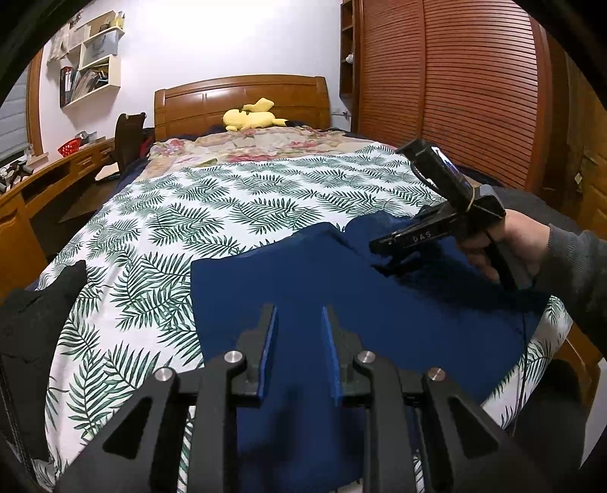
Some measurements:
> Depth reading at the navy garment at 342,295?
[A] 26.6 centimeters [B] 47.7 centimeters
[A] 26.6 centimeters
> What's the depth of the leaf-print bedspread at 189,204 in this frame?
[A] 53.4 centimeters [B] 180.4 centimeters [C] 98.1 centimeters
[A] 53.4 centimeters
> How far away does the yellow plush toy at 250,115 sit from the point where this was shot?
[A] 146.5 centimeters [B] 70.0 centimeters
[A] 146.5 centimeters
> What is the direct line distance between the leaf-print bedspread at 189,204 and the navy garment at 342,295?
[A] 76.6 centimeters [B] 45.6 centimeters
[B] 45.6 centimeters
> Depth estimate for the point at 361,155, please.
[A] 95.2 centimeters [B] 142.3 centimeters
[A] 95.2 centimeters
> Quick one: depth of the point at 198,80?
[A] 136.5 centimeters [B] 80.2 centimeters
[A] 136.5 centimeters
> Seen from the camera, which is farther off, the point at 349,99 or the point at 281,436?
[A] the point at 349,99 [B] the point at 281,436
[A] the point at 349,99
